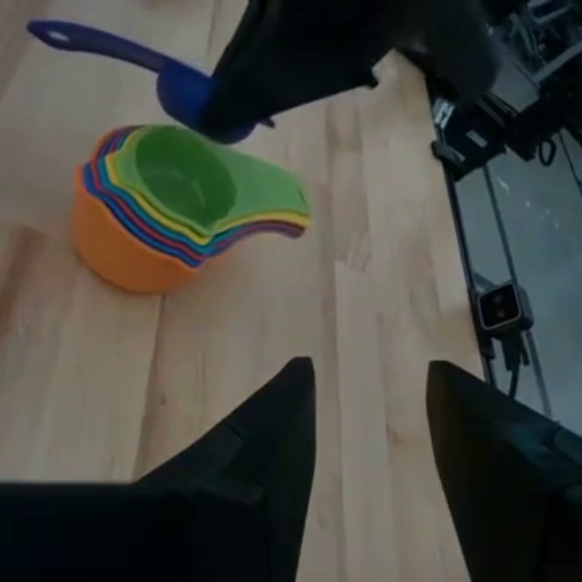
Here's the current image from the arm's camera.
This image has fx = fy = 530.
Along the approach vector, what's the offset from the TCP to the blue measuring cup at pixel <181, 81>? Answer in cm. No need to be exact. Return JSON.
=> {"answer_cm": 16}
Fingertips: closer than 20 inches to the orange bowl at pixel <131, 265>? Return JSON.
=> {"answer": true}
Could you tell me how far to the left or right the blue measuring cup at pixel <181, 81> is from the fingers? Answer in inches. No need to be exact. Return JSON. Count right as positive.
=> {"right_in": -3}
